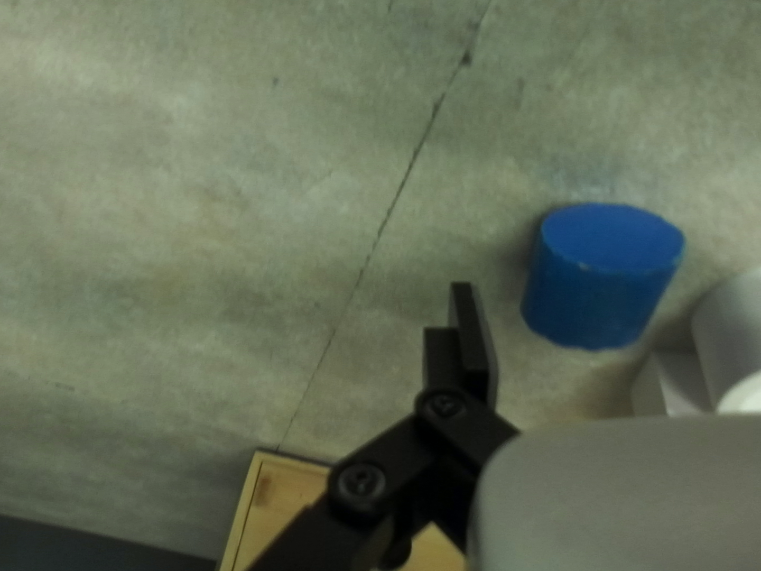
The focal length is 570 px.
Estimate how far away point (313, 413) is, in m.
0.317
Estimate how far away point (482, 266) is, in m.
0.215
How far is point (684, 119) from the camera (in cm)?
16.1
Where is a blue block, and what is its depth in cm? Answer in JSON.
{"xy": [610, 245], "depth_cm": 17.3}
